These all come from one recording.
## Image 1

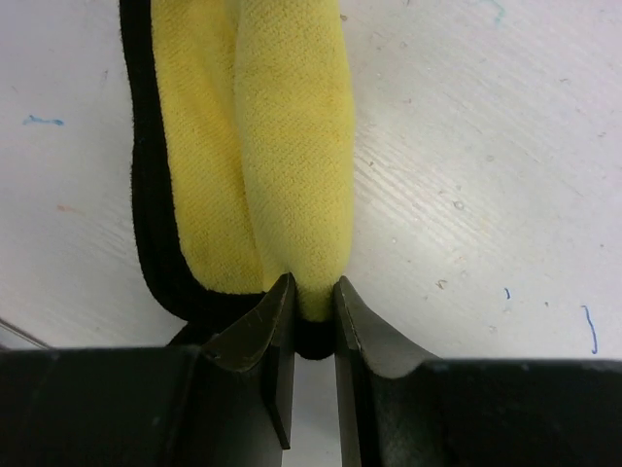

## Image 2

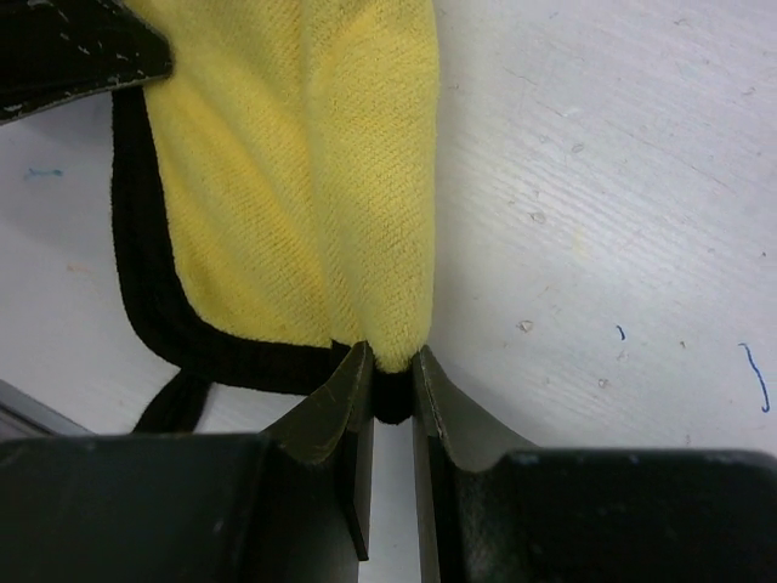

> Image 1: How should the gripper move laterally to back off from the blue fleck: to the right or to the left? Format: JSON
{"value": "right"}
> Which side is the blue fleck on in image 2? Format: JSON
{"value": "right"}
